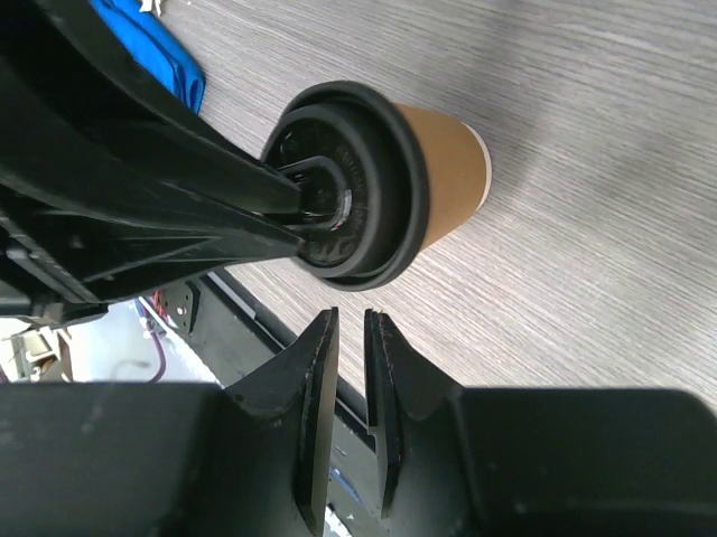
Comparing pixel x=270, y=321 and pixel x=453, y=75, the smaller distance from the camera belongs to pixel x=453, y=75.
The range from the camera to pixel x=441, y=100 is 247 mm.
The actual distance between pixel x=129, y=37 and pixel x=270, y=321 is close to 306 mm.
When pixel x=129, y=37 and pixel x=616, y=133 are compared by distance to the camera, the closer is pixel x=616, y=133.
